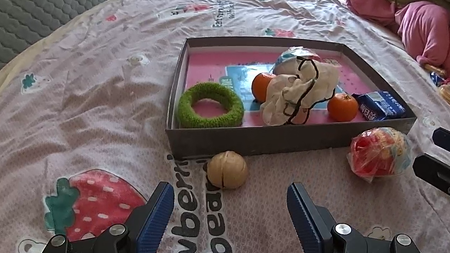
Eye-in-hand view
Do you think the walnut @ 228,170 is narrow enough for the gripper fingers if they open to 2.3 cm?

nope

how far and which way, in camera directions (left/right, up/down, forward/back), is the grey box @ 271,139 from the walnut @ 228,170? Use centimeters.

right: 3.9 cm, up: 2.2 cm, forward: 3.1 cm

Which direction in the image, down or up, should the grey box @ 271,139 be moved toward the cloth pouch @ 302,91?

up

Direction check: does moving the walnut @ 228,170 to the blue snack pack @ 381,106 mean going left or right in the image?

right

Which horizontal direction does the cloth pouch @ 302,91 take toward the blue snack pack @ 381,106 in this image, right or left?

right

